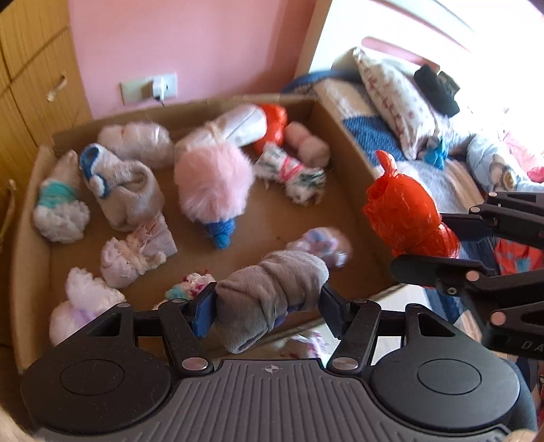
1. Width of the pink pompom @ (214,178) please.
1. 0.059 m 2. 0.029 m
1. 0.059 m
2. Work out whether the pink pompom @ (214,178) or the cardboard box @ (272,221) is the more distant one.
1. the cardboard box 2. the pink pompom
1. the cardboard box
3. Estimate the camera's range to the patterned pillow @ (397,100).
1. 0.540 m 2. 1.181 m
1. 0.540 m
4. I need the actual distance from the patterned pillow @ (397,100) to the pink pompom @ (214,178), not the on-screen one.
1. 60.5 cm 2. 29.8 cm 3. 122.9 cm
1. 60.5 cm
